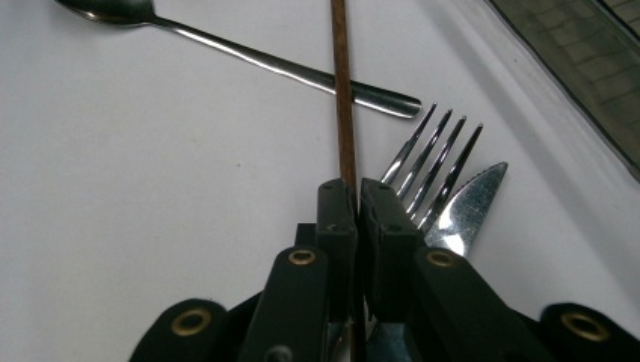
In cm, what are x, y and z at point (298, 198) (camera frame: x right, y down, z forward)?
(-0.8, 0.6, 11.9)

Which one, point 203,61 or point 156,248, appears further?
point 203,61

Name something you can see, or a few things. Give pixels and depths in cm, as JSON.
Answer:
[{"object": "knife blade", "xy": [468, 204], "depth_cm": 11.0}, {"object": "chopstick", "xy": [344, 91], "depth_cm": 13.4}, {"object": "fork", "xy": [436, 163], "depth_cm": 12.2}]

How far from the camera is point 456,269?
0.218 ft

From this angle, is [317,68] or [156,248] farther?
[317,68]

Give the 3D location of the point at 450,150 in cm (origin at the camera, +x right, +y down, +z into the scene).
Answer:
(5.0, -1.2, 12.4)

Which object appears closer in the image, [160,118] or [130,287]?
[130,287]

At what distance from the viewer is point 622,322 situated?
10.1 centimetres

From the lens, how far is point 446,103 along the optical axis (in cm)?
13.3

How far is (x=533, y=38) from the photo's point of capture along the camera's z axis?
137 mm

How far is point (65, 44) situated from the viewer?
15.2 centimetres

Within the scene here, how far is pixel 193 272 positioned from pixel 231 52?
0.316ft

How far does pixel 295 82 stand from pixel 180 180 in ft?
0.202

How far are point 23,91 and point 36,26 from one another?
39 millimetres

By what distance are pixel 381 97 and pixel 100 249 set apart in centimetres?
11.9

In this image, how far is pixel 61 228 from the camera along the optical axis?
0.118 m

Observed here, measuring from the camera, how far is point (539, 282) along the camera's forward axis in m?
0.106

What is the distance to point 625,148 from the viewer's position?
0.387 feet
